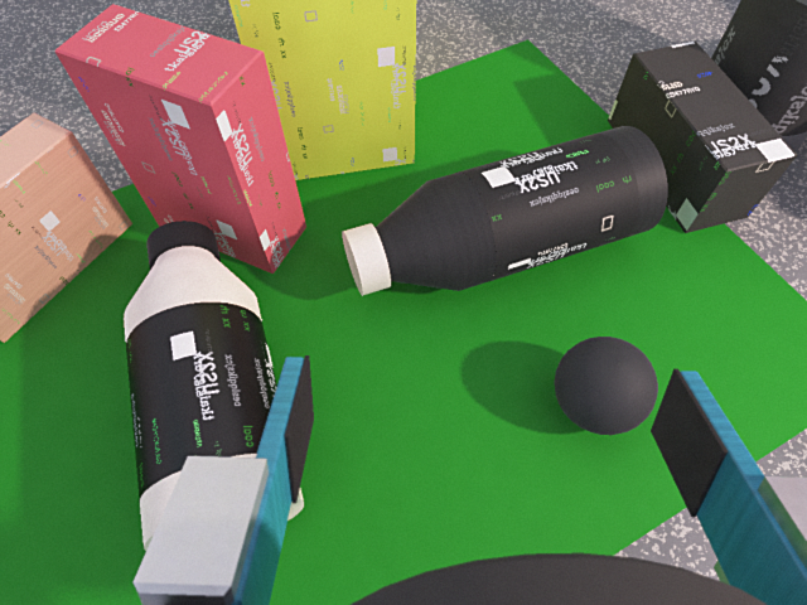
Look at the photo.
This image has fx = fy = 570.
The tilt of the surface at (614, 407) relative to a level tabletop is 49 degrees.
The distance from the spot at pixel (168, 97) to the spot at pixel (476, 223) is 5.0in.
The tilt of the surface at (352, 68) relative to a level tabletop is 90 degrees.
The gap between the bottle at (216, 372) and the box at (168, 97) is 0.2in.
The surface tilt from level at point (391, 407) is 0 degrees.
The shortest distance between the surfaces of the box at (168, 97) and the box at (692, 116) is 7.4in.
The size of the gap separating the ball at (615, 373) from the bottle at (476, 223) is 1.7in.
